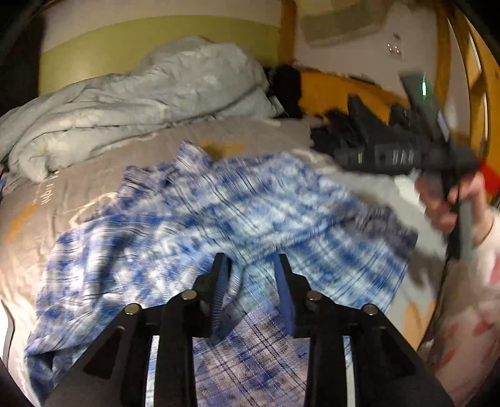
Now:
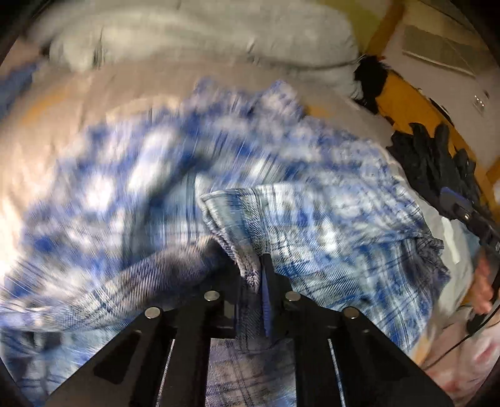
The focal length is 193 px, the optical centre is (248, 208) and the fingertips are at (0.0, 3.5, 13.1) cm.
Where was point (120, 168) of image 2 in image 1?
[84, 260]
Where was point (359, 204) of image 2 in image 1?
[270, 219]
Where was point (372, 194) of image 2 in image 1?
[285, 204]
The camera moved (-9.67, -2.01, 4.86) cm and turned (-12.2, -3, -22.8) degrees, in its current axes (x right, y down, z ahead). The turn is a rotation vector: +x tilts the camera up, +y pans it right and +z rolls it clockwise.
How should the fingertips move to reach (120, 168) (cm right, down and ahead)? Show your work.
Same point in image 1: (84, 260)
Lens distortion: too large to triangulate
Estimated depth ~ 15.7 cm
Right of the camera ~ -12.6 cm
Down from the camera ~ -3.9 cm
Offset = (right, down, depth) - fingertips = (-12.6, -3.9, 15.7) - (0.0, 3.5, 13.1) = (-12.6, -7.4, 2.6) cm
Between the fingers? no
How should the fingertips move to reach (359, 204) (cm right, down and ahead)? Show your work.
Same point in image 1: (270, 219)
Lens distortion: too large to triangulate
Estimated depth ~ 21.3 cm
Right of the camera ~ 14.0 cm
Down from the camera ~ -0.5 cm
Offset = (right, down, depth) - fingertips = (14.0, -0.5, 21.3) - (0.0, 3.5, 13.1) = (14.0, -4.0, 8.2) cm
Between the fingers? no
